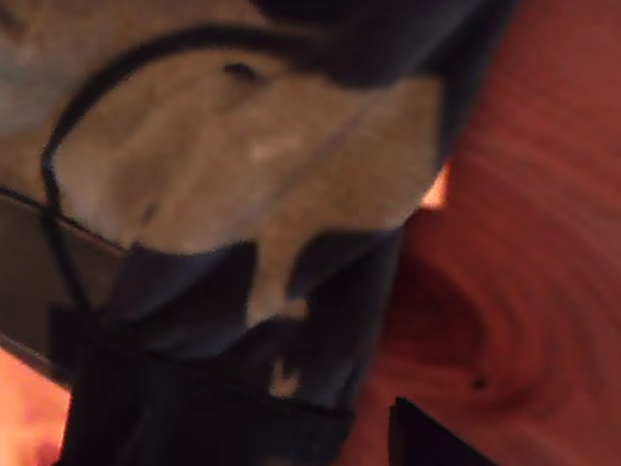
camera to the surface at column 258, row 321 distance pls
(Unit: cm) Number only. 12.9
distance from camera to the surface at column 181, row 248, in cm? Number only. 12.6
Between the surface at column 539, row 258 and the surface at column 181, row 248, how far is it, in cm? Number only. 6.0
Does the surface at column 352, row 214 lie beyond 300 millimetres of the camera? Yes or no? no
